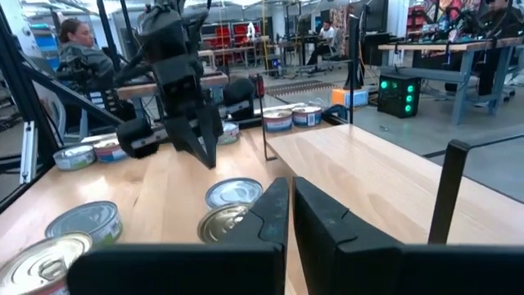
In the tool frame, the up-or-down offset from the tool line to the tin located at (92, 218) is 16 cm down.
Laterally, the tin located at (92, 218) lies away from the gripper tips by 25 cm to the left.
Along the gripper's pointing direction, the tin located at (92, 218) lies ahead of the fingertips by 21 cm.
